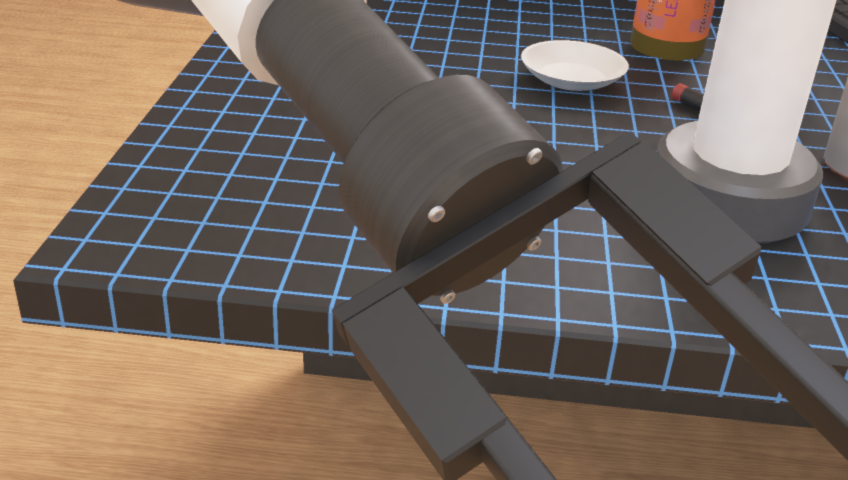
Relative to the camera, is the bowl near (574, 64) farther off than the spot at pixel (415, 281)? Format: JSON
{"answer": true}
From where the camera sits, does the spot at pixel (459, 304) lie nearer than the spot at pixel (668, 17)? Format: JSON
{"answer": true}
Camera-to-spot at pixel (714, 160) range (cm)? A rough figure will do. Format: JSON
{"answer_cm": 53}
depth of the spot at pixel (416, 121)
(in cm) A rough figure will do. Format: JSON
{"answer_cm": 28}
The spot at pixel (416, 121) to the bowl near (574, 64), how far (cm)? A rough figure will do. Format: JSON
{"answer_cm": 47}
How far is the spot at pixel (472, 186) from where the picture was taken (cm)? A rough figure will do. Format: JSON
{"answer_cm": 27}
